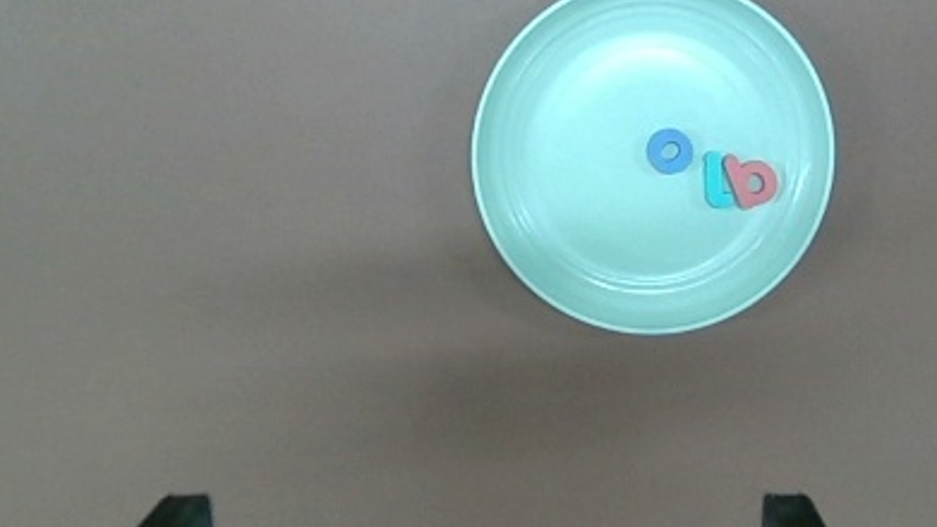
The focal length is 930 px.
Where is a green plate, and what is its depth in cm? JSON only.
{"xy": [607, 211], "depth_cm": 52.9}
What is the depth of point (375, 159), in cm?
53.1
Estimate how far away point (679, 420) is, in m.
0.549
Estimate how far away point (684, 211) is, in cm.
52.8
